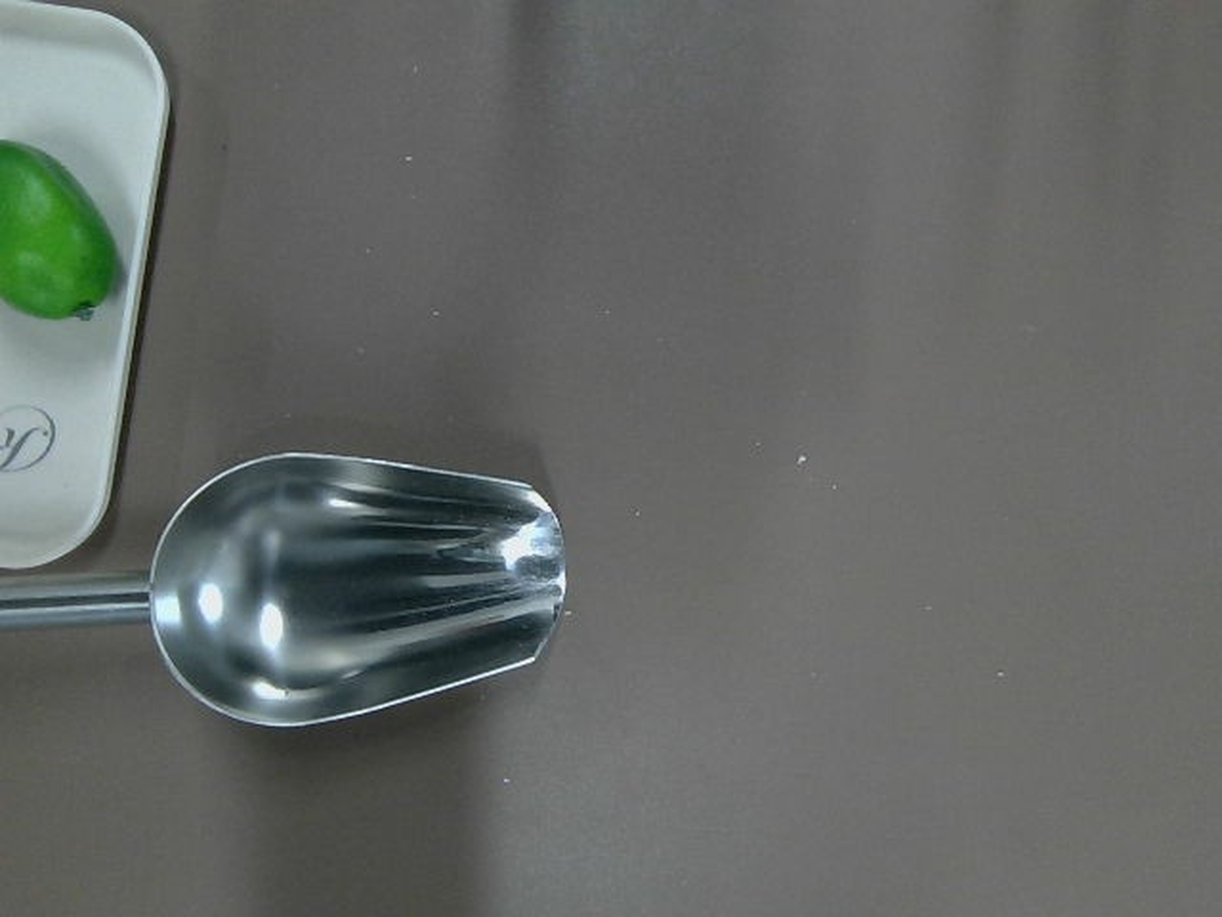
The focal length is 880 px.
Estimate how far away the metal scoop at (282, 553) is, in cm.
31.6
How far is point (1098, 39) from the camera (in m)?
0.369
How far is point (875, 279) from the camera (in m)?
0.365
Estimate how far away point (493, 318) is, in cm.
36.0
